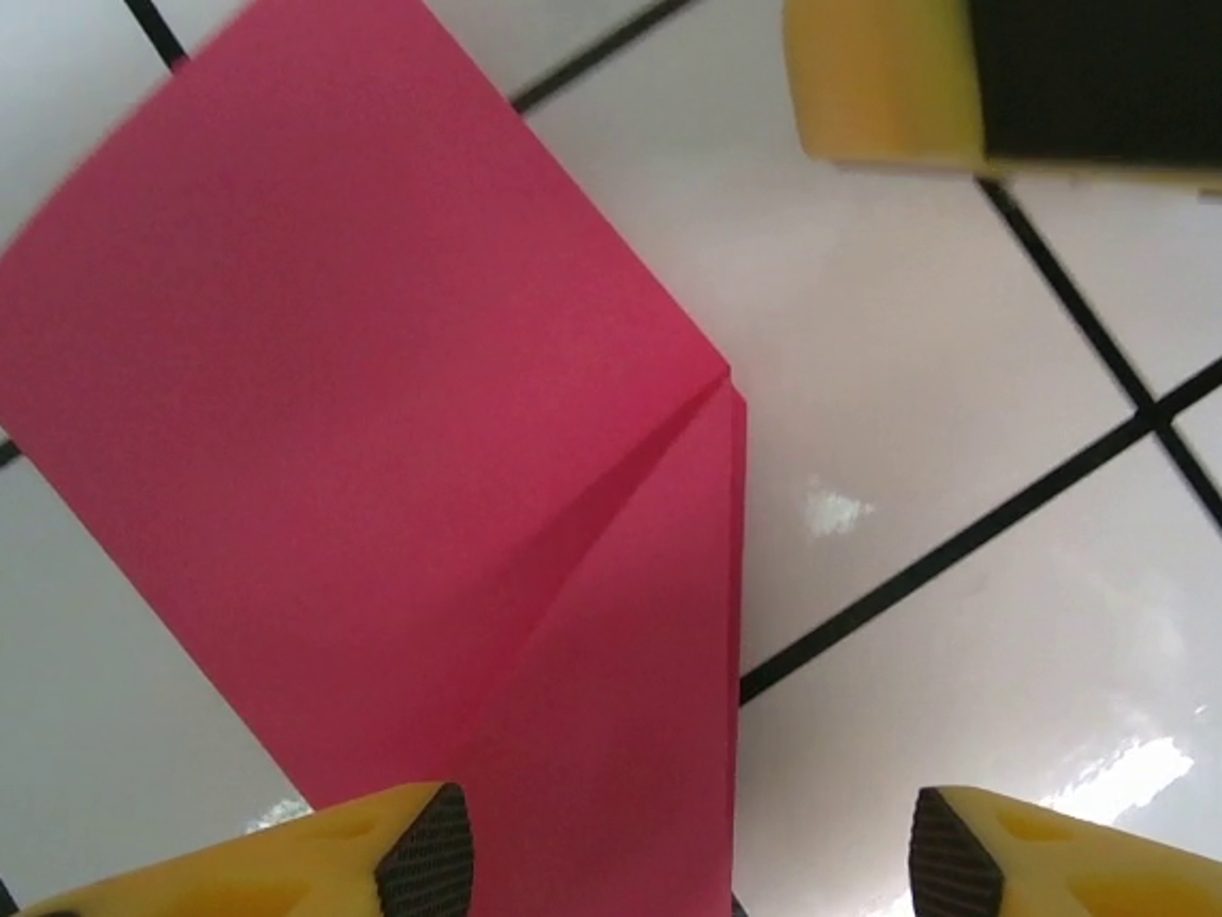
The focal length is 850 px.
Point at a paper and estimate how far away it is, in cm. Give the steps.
Location: (406, 406)
Endpoints: (147, 103), (731, 884)
Size in the image = sqrt((731 - 147)**2 + (884 - 103)**2) = 975 px
Actual size ~ 16.0 cm
Depth = focal length * actual size / size in the image = 850 * 16.0 / 975 = 13.9 cm
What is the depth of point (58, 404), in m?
0.140
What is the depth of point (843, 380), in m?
0.136
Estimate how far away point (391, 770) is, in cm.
13.6
